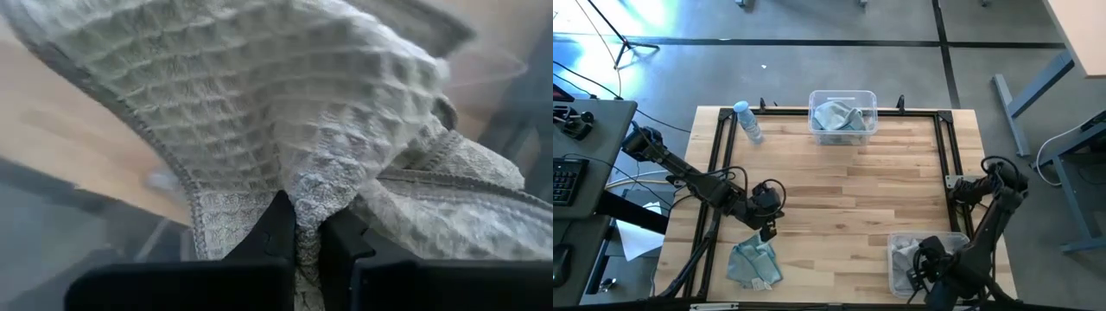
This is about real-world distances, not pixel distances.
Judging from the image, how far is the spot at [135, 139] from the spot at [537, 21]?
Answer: The distance is about 0.325m.
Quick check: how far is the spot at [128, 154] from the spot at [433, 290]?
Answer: About 0.248m.
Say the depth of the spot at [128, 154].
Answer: About 0.234m from the camera.
